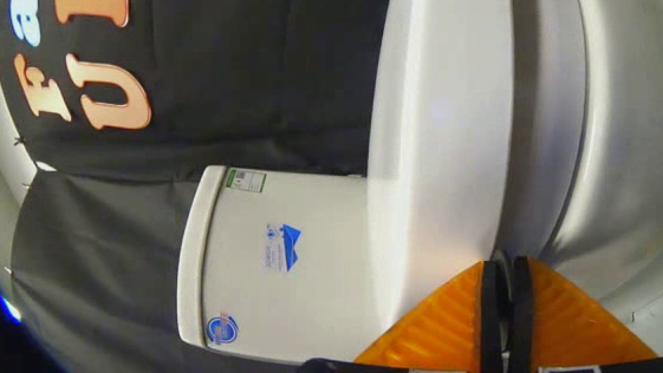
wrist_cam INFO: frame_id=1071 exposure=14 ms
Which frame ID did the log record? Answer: Frame ID 1071
Say which is more distant from the camera: the point at x=543, y=111 or the tank at x=272, y=264. Answer: The tank lies farther out.
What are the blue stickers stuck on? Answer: The blue stickers are on the white toilet tank.
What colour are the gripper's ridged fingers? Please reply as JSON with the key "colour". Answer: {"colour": "orange"}
camera to pixel x=526, y=118 distance pls
Use millimetres. Answer: 122 millimetres from the camera.
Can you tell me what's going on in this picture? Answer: A gripper with orange fingers is up against a white toilet, seen sideways in front of a dark cloth with letters on it.
